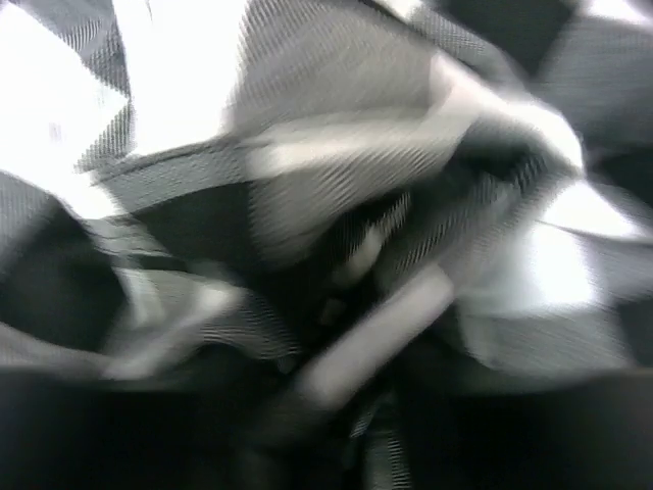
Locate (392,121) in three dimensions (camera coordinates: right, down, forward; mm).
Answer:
(14, -28, 88)

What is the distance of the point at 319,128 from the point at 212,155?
0.023m

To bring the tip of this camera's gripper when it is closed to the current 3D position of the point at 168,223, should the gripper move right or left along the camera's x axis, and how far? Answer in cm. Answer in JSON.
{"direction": "left", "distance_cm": 3.4}

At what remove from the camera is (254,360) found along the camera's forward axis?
0.299 feet

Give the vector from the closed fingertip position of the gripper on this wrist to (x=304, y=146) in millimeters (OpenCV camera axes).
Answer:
(-4, -41, -67)

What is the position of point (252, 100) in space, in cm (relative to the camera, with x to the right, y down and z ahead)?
(-1.6, -3.0, 8.0)

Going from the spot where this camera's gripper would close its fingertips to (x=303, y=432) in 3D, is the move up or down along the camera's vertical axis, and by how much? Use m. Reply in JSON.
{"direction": "down", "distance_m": 0.022}

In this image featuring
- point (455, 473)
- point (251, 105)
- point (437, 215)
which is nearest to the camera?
point (455, 473)

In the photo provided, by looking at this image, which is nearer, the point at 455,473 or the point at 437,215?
the point at 455,473

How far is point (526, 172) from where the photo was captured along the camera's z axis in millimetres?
108

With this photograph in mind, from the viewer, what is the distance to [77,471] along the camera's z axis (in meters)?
0.034

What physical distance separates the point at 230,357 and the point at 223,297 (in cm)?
1.5

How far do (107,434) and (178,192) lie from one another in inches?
2.24

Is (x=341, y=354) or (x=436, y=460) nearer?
(x=436, y=460)

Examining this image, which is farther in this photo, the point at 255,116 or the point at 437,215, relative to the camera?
the point at 437,215

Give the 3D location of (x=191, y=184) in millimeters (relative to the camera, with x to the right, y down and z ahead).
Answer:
(-29, -14, 84)

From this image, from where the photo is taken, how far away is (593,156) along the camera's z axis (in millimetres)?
140

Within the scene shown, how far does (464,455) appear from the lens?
5.6cm

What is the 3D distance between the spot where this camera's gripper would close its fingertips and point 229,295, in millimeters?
59

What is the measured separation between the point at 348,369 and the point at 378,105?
0.059 m

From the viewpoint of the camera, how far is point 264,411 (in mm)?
90

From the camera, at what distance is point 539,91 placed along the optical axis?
0.447 ft

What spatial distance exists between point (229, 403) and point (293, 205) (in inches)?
1.63

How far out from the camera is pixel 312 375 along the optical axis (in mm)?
90

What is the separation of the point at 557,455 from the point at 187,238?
79mm

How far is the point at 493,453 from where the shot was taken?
4.7 cm

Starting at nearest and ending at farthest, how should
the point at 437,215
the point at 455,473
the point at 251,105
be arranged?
the point at 455,473 < the point at 251,105 < the point at 437,215
